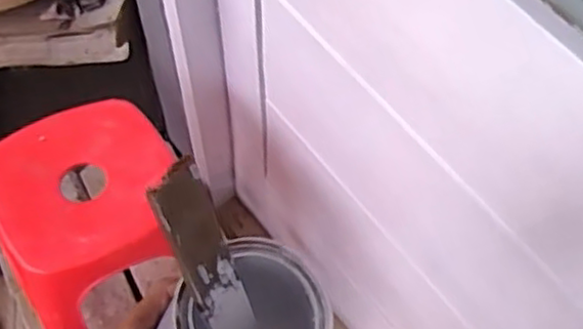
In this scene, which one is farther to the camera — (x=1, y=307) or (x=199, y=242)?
(x=1, y=307)

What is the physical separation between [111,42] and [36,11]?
15.6 centimetres

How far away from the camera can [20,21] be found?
133.1 cm

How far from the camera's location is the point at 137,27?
1328mm

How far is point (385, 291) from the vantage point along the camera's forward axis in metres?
1.360

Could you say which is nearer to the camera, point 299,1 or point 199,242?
point 199,242

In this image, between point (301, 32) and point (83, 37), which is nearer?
point (301, 32)

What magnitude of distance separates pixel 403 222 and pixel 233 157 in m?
0.538

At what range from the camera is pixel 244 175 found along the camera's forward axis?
4.767 feet

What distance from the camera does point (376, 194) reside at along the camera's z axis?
1.040 m

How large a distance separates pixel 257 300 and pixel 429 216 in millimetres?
431

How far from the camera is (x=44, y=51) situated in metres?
1.330

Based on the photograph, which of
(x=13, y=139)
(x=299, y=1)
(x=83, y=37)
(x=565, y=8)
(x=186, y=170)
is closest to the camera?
(x=186, y=170)

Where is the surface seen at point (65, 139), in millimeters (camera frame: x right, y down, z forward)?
(-327, -36, 1025)

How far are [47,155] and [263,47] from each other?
349 mm

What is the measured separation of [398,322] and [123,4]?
0.812m

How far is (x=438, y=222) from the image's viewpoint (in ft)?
3.078

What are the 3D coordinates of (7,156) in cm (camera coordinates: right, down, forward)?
(-40.2, -1.2, 100.5)

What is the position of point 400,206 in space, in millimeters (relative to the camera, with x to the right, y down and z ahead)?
(159, 61, 1002)

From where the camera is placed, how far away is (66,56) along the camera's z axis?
1.333 metres

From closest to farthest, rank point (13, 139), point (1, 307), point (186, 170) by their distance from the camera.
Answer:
point (186, 170)
point (13, 139)
point (1, 307)

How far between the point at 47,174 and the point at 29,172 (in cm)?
2.5

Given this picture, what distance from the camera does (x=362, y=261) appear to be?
1.374 metres
